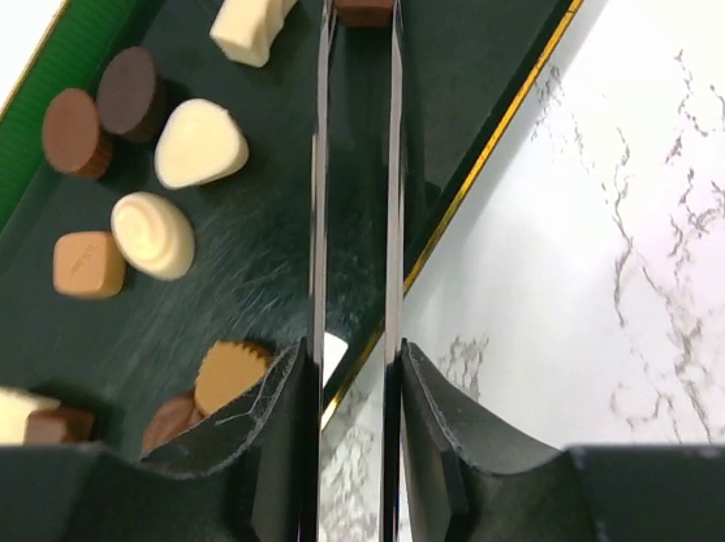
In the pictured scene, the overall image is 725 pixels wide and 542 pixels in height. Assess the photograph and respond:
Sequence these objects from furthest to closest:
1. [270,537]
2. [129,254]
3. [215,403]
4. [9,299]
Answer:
[9,299] → [129,254] → [215,403] → [270,537]

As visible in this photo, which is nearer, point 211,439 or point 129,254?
point 211,439

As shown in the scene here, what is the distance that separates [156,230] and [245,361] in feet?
0.209

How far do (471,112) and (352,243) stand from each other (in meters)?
0.066

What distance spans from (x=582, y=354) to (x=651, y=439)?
0.114 ft

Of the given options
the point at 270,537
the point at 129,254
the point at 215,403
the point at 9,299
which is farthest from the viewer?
the point at 9,299

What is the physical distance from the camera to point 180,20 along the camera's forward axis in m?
0.220

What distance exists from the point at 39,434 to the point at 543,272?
193 mm

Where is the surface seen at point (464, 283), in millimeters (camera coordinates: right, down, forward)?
(37, 5, 184)

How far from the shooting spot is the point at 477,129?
0.188 metres

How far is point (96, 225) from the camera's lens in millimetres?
216

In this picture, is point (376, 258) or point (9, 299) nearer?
point (376, 258)

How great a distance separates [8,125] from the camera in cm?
20.9

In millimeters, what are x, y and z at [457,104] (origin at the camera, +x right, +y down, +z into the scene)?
(35, -62, 190)

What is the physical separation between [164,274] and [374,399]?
94mm

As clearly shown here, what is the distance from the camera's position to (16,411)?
0.190 metres

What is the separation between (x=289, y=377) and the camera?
0.371ft

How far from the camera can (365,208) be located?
0.630 ft

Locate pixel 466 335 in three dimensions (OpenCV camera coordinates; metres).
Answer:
(0.037, 0.023, 0.181)

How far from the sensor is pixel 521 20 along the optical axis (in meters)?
0.190

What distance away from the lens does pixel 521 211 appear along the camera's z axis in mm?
183

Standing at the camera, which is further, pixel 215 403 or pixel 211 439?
pixel 215 403

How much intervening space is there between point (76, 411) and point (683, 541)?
21.6cm
